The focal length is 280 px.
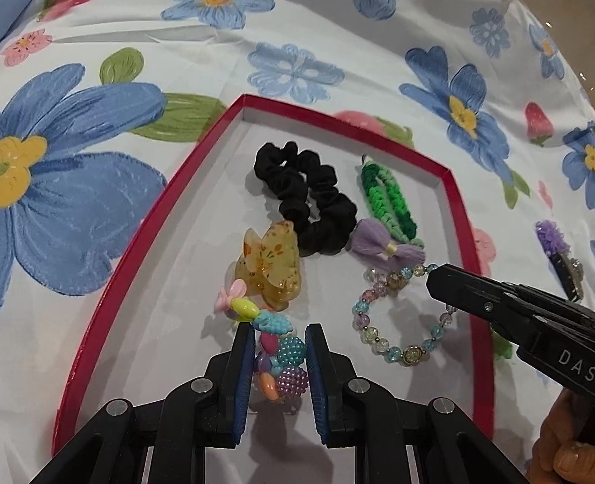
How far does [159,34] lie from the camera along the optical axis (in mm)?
235

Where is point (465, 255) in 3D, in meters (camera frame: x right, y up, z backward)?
(0.133, -0.009, -0.195)

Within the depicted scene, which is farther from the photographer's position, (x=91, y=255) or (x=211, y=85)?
(x=211, y=85)

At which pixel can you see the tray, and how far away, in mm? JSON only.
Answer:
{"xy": [462, 215], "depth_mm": 214}

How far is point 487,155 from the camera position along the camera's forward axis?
378 millimetres

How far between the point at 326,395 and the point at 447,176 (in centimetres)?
24.9

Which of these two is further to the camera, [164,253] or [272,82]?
[272,82]

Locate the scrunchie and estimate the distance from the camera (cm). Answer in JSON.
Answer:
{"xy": [306, 197], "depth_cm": 17.9}

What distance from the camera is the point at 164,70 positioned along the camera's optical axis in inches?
8.78

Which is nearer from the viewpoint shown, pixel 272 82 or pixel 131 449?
pixel 131 449

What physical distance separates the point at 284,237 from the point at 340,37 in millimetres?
348

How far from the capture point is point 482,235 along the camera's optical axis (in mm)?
253

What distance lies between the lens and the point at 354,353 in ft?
0.483

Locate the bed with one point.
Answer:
[338,18]

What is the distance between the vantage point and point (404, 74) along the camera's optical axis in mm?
364

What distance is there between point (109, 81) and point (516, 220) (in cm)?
50.4

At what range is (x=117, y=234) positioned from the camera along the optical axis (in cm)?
13.6

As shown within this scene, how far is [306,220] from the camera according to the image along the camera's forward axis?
171 millimetres

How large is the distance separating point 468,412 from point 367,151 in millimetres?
228

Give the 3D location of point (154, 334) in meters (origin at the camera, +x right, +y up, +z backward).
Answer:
(-0.069, -0.044, -0.119)

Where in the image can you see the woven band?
(389, 197)
